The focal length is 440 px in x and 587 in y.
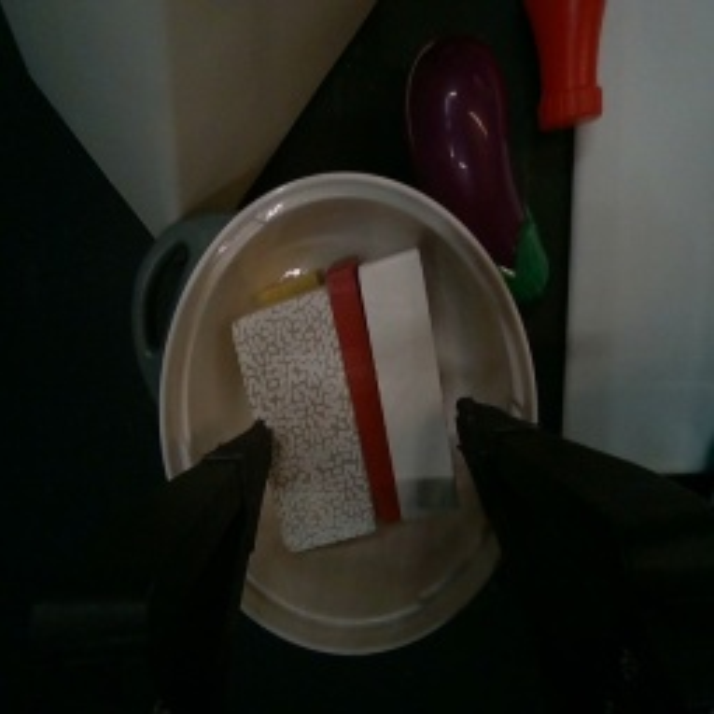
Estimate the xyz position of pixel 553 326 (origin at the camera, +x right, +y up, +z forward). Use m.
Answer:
(0.077, 0.009, 0.171)

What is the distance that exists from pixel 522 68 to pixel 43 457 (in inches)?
8.96

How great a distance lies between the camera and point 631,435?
0.17m

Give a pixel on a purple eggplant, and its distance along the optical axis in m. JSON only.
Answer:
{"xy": [471, 141], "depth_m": 0.135}

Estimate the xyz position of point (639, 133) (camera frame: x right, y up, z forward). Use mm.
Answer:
(102, 61, 158)

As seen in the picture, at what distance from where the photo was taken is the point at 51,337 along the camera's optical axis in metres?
0.18

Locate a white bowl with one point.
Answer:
(460, 575)

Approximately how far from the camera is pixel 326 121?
163 millimetres

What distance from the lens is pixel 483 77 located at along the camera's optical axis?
0.13m

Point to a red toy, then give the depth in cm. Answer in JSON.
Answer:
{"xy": [567, 57], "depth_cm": 14.1}

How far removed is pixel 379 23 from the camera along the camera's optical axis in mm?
158

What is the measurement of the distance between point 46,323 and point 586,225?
216 mm

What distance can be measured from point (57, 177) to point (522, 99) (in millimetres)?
179

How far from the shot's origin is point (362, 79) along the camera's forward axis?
161 mm

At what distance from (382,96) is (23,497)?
0.20m

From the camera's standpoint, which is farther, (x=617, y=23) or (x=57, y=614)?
(x=617, y=23)

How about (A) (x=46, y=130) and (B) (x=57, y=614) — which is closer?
(B) (x=57, y=614)

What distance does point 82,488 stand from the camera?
0.19 m

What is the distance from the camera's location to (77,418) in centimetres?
18.5
